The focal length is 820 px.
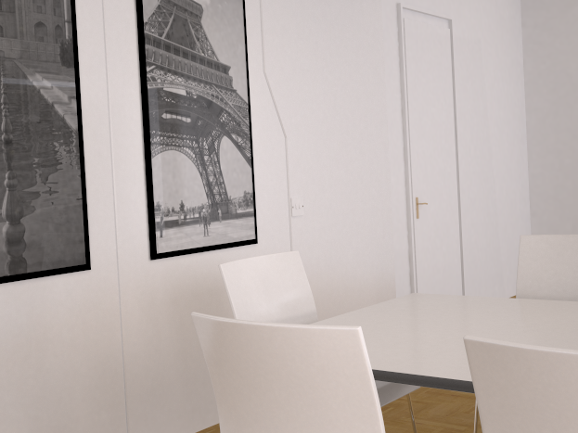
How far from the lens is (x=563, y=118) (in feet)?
25.6

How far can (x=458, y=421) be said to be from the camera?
404 cm

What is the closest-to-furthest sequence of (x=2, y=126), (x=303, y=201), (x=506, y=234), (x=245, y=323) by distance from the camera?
(x=245, y=323), (x=2, y=126), (x=303, y=201), (x=506, y=234)

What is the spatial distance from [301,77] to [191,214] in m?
1.24

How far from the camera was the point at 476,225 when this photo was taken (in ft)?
23.2

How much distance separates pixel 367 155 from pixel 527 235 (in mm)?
1932

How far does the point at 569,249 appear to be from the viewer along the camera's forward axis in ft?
11.4

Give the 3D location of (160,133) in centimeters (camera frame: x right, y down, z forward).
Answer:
(-60, -39, 386)

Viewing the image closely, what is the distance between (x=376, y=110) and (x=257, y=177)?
4.40 ft

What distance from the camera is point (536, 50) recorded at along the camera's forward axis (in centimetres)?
790

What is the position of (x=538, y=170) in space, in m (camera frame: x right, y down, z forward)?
(2.41, -0.45, 7.99)

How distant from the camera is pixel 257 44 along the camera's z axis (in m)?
4.47

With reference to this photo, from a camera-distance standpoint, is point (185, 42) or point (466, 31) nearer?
point (185, 42)

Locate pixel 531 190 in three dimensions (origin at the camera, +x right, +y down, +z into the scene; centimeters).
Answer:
(235, -25, 804)

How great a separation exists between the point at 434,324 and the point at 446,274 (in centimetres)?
391

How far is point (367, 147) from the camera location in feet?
17.6

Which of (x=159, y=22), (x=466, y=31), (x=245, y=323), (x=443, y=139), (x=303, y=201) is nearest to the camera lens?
(x=245, y=323)

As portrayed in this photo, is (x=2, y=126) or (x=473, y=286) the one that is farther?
(x=473, y=286)

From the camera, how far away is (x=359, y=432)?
5.83 ft

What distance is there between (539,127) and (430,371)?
248 inches

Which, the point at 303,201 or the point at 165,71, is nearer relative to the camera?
the point at 165,71

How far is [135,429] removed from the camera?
3745 mm

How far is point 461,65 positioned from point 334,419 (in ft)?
18.2
